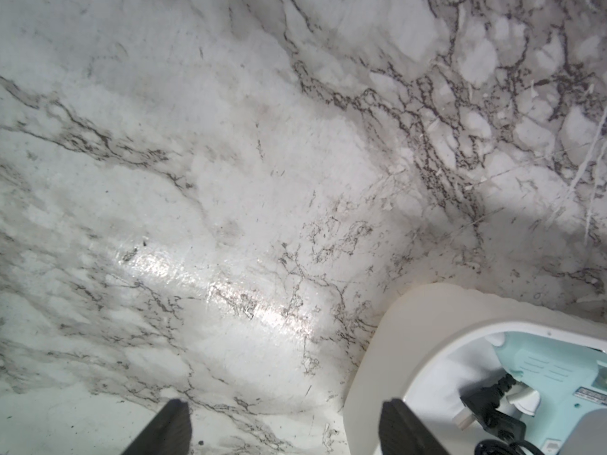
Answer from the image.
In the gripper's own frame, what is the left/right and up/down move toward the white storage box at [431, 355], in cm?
right 7.7, then down 3.3
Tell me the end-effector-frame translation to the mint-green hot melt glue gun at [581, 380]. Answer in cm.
right 20.9, then down 9.1, then forward 8.7
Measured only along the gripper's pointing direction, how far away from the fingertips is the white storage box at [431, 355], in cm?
5.3
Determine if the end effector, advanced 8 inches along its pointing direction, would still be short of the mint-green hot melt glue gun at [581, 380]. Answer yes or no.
no
